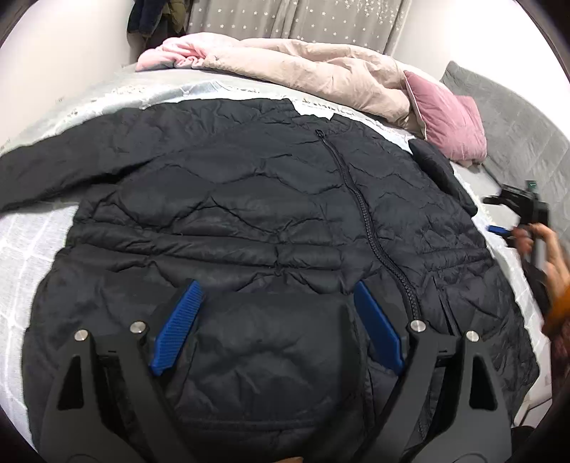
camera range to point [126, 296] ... 11 centimetres
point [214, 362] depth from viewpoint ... 9 centimetres
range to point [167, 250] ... 13 centimetres
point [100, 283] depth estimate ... 10 centimetres
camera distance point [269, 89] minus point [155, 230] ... 39 centimetres
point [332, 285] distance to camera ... 14 centimetres
